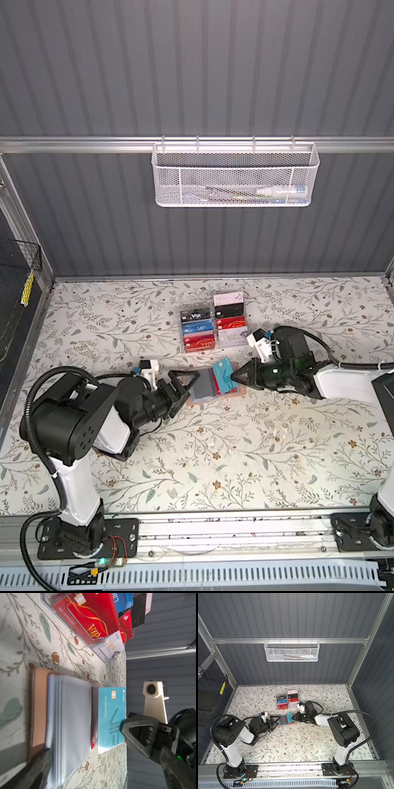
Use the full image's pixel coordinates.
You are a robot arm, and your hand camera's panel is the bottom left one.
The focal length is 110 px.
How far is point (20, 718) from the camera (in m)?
0.080
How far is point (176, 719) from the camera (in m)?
0.273
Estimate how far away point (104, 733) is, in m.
0.155
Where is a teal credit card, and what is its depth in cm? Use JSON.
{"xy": [111, 715], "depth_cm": 16.1}
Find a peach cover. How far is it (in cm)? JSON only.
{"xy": [38, 703], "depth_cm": 8.8}
